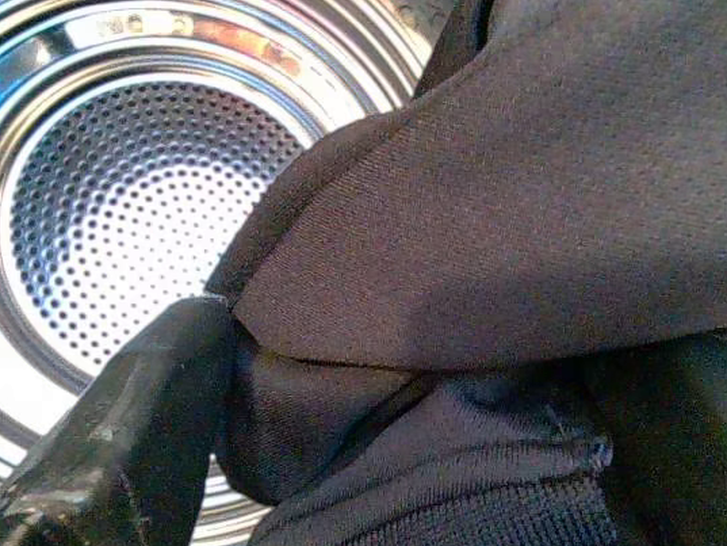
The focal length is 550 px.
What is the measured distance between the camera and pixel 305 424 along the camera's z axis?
0.301ft

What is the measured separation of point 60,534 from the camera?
51 mm

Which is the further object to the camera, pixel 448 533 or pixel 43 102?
pixel 43 102

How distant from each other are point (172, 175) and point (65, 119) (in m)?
0.094

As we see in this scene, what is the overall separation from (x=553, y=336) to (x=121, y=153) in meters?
0.485

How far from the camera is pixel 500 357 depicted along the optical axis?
0.250 ft

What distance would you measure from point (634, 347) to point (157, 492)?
0.063m

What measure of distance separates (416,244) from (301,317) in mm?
26

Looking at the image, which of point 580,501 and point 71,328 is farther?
point 71,328

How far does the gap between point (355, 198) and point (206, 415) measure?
1.52 inches

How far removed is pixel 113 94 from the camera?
47.4cm

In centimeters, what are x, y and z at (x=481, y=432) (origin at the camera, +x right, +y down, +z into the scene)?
(1.7, 2.3, 7.7)

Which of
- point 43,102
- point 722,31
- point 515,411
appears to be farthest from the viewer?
point 43,102

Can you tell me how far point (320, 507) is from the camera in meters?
0.087

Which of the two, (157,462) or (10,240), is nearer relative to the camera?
(157,462)

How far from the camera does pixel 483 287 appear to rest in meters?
0.071

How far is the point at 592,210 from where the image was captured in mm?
63

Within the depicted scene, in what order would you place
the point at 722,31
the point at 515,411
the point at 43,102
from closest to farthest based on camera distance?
the point at 722,31, the point at 515,411, the point at 43,102

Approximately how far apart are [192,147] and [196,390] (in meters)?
0.457

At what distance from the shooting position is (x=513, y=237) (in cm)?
6.8

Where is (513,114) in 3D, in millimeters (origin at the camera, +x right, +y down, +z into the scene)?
(18, -19, 66)

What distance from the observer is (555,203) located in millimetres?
65

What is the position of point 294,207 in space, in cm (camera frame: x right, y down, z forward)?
(-1.1, -1.0, 8.6)
